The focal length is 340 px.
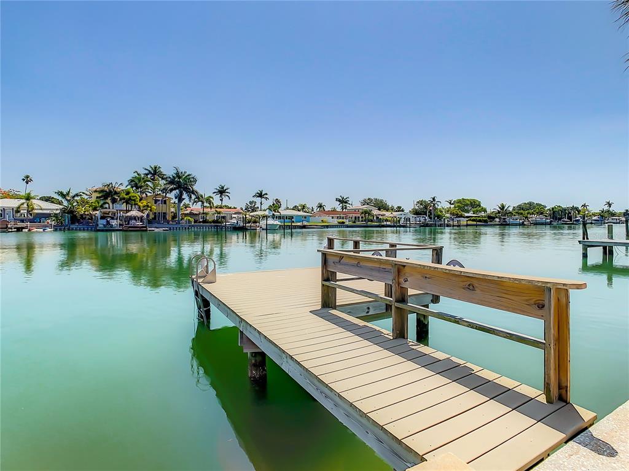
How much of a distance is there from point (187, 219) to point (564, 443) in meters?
69.4

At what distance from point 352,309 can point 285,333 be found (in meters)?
1.53

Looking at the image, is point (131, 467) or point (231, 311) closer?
point (131, 467)

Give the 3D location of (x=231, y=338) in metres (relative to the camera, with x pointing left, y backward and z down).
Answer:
(1.77, -7.27, 2.19)

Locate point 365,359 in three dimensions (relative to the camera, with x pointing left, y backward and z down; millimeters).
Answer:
(-496, -3314, 1199)

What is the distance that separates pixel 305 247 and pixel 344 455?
26.3m

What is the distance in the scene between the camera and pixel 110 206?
191 feet

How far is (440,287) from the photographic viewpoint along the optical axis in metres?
3.20

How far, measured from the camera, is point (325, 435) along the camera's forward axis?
157 inches

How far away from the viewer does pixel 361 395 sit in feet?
8.50

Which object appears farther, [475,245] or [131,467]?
[475,245]

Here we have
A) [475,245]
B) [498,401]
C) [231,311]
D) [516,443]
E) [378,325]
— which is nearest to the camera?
[516,443]

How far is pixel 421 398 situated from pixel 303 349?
4.55 feet

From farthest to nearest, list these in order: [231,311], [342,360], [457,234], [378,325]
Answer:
1. [457,234]
2. [378,325]
3. [231,311]
4. [342,360]

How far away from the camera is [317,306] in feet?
18.1

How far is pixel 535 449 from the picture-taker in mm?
1914

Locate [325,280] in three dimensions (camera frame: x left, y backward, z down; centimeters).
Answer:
(-16, -514, 67)

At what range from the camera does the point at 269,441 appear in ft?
12.7

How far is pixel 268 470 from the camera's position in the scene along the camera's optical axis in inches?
135

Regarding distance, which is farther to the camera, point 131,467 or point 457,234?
point 457,234

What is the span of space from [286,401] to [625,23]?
6891 millimetres

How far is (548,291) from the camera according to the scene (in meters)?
2.33

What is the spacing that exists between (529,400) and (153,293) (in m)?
11.3
